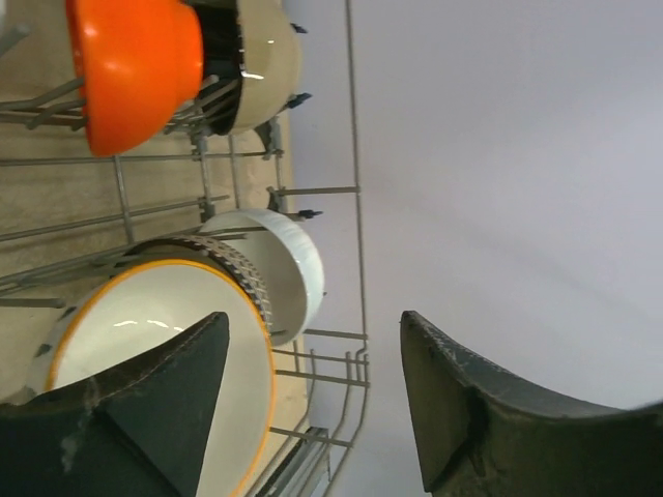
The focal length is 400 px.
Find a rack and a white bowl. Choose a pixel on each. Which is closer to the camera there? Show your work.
Rack: at (307, 367), depth ≈ 64.3 cm
White bowl: at (284, 254), depth ≈ 30.1 cm
Compare the depths: 30.1 < 64.3
Answer: white bowl
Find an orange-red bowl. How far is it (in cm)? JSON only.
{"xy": [137, 49], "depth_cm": 17.6}
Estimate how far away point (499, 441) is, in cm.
6.2
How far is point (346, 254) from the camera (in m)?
0.63
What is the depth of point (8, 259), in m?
0.24
